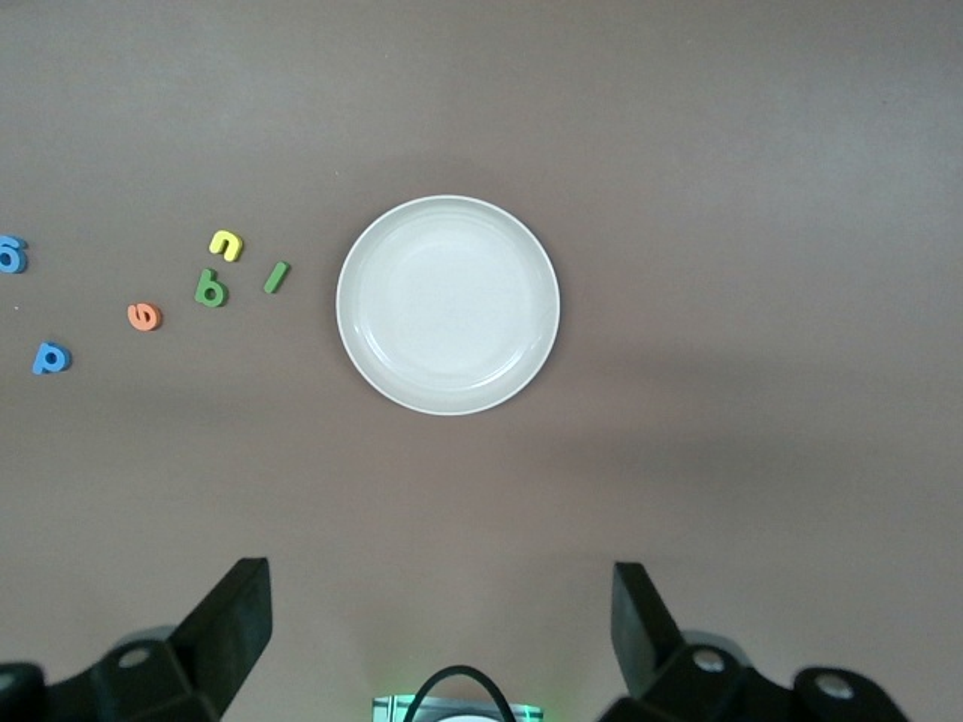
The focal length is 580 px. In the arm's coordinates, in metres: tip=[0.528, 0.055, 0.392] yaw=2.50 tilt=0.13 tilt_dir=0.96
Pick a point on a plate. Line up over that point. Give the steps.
Plate: at (449, 304)
Going straight down, the gripper lands at: (467, 326)
Error right in the image ≈ -0.016 m
Error up in the image ≈ 0.022 m
Image right, in the arm's axes = (cos(yaw), sin(yaw)) = (cos(2.50), sin(2.50)) = (-0.801, 0.598)
Image up, in the arm's axes = (-sin(yaw), cos(yaw)) = (-0.598, -0.801)
Move = error right × image right + error up × image up = -0.016 × (-0.801, 0.598) + 0.022 × (-0.598, -0.801) = (0.000, -0.027) m
Target = tip + move = (0.528, 0.055) + (0.000, -0.027) = (0.528, 0.028) m
Distance to move = √(0.000² + (-0.027)²) = 0.027 m
Lined up before the move (within 0.02 m)? 0.027 ≥ 0.02, so no
